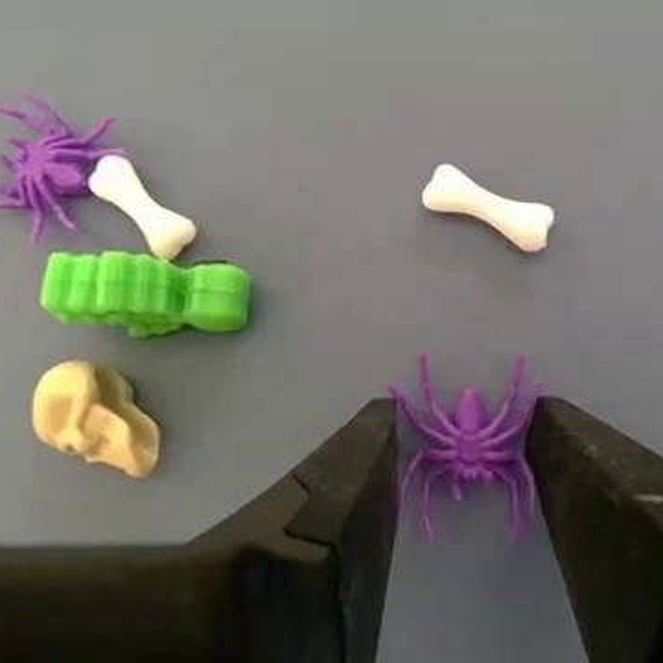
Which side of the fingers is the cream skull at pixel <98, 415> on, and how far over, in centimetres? left 6.2 centimetres
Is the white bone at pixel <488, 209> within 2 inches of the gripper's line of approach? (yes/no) yes
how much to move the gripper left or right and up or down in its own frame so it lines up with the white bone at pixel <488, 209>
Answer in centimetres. right 0.3 centimetres; up 3.8 centimetres
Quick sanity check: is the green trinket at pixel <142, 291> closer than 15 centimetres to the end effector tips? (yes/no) yes
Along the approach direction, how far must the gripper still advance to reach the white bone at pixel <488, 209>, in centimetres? 1.2 centimetres
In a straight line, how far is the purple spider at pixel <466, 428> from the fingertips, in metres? 0.006 metres
